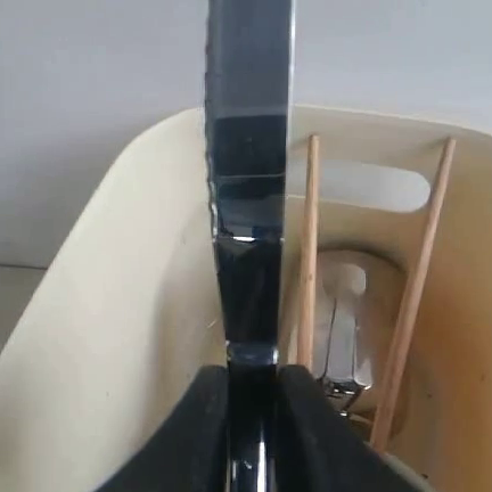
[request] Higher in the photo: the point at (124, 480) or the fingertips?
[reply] the fingertips
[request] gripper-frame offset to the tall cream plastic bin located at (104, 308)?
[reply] left: 5.8 centimetres, down: 2.5 centimetres, forward: 10.1 centimetres
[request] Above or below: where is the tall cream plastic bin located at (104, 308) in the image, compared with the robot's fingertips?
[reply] above
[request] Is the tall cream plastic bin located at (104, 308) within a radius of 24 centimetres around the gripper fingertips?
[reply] yes
